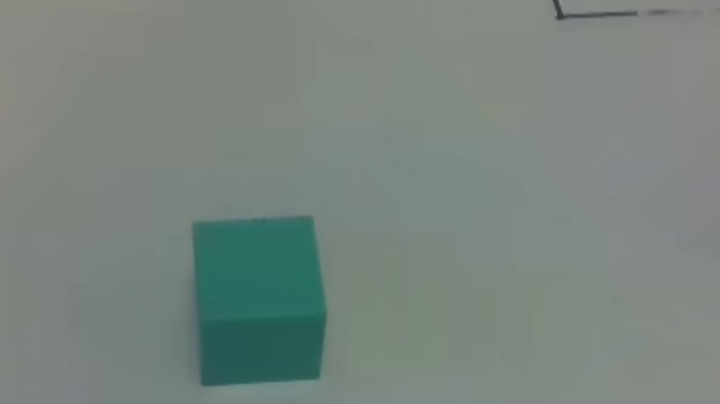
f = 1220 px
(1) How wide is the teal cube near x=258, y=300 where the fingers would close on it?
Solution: About 4.0cm across.
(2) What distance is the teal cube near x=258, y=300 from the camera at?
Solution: Depth: 38.1cm.
